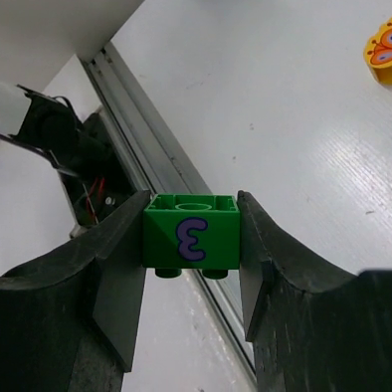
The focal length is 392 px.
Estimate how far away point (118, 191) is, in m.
0.52
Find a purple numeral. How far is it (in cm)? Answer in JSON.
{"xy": [183, 230], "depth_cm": 12.3}
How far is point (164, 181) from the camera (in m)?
0.50
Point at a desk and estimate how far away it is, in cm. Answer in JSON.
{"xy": [299, 94], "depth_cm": 42.4}
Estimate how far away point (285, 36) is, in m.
0.47
